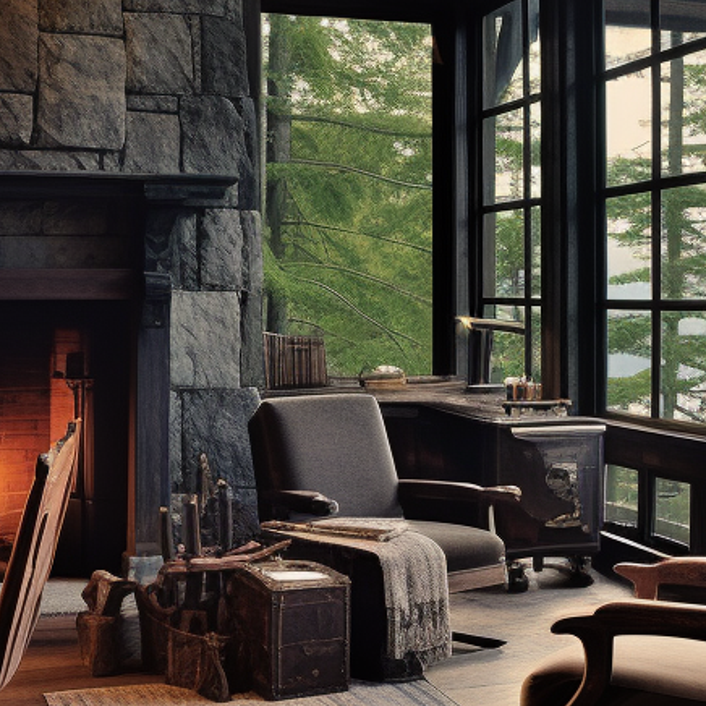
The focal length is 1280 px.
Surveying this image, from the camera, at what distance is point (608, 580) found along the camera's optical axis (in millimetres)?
5786

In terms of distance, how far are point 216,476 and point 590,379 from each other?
1.73m

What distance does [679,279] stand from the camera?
523 cm

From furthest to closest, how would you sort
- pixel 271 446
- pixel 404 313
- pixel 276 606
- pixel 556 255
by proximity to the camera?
pixel 404 313 → pixel 556 255 → pixel 271 446 → pixel 276 606

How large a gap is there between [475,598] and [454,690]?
125 centimetres

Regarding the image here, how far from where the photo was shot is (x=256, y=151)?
235 inches

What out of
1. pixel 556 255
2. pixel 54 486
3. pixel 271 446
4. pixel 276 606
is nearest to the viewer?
pixel 54 486

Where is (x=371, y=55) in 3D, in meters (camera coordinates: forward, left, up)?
(8.25, -0.12, 1.94)

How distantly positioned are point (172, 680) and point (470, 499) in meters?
1.32

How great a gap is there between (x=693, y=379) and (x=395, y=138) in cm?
373

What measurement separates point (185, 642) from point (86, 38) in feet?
8.74

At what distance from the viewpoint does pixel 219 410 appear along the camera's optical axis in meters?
5.82

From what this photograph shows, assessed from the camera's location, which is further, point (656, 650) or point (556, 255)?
point (556, 255)

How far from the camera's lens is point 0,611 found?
2770 mm

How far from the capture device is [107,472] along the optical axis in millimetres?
5857

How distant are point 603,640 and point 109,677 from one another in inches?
79.3

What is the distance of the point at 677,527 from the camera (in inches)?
211

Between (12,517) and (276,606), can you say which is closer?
(276,606)

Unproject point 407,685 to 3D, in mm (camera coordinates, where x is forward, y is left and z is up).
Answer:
(4358, -171, -1085)

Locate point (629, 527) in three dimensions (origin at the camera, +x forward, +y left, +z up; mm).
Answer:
(5706, -1178, -737)

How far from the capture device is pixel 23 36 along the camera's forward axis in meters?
5.34

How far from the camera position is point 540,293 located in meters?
6.14

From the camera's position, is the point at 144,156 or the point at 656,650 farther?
the point at 144,156
